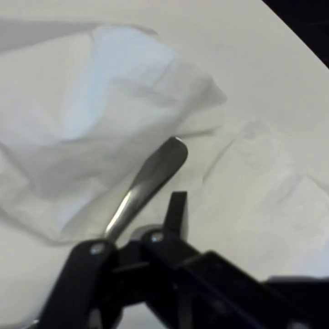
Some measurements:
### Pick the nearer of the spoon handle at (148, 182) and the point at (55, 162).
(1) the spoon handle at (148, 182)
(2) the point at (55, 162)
2

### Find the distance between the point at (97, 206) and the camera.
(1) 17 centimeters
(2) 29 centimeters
1

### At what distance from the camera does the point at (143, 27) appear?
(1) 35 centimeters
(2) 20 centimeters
2

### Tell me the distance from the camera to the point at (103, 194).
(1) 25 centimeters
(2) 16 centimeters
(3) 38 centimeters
2

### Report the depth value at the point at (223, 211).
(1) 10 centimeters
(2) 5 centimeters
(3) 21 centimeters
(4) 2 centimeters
3

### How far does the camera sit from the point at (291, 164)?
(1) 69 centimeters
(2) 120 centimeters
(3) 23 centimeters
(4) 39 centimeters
3

